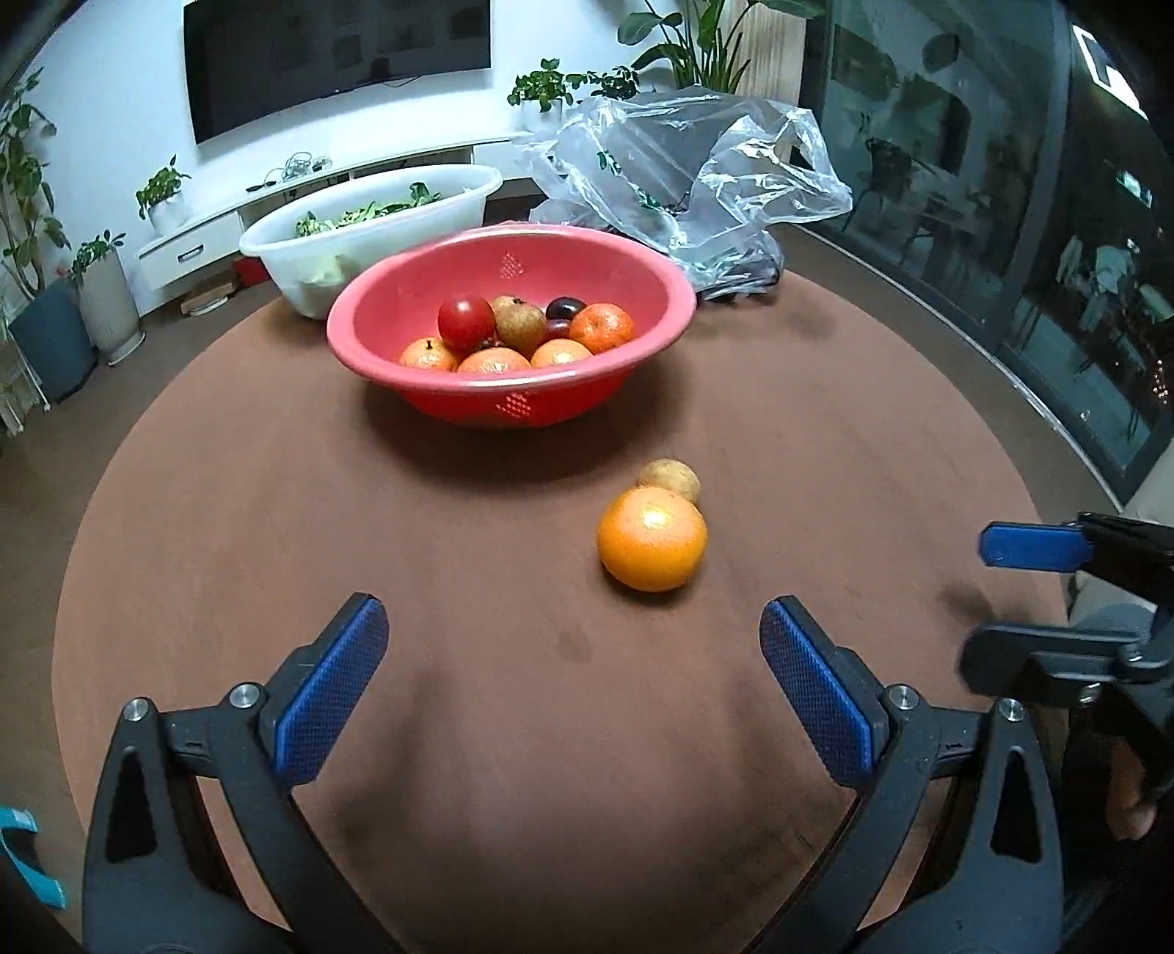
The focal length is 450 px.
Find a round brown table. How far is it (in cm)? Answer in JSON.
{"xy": [294, 529], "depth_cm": 18.4}
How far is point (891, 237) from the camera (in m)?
1.777
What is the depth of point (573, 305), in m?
0.271
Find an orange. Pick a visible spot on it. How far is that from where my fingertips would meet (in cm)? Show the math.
Where the fingertips would meet: at (572, 590), depth ≈ 13.1 cm
Orange: at (651, 540), depth ≈ 14.8 cm
Ahead = object depth - fingertip depth = 14.8 - 13.1 = 1.7 cm
Right of the fingertips ≈ 2.6 cm
Down from the fingertips ≈ -1.2 cm
Distance = √(ahead² + right² + down²) = √(1.7² + 2.6² + (-1.2)²) = 3.3 cm
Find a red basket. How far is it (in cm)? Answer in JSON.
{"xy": [412, 309], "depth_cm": 26.6}
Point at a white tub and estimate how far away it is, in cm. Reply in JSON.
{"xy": [294, 243], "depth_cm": 22.7}
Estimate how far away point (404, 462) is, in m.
0.213
